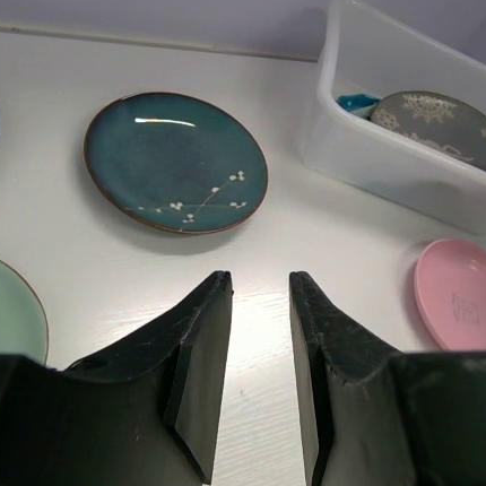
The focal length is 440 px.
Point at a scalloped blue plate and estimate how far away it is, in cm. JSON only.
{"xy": [167, 156], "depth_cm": 53.0}
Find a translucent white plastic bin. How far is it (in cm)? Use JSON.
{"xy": [374, 54], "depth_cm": 73.8}
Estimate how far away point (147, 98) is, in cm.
54.4
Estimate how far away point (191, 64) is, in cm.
65.2
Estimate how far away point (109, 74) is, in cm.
57.9
